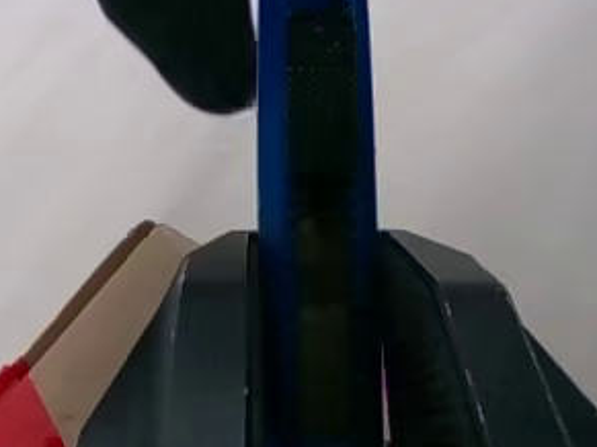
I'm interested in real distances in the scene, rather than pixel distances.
A straight line from the spot at pixel 335,113 to the spot at pixel 236,277 would be 2.6 cm long.
By my estimate, the thin dark-blue pen-like cutter at 312,126 is 9.5 cm from the camera.
The Euclidean distance from the spot at pixel 403,249 to the thin dark-blue pen-like cutter at 312,126 measures 1.8 cm.
In this image, the depth of the spot at pixel 454,314 is roughly 7.4 cm.
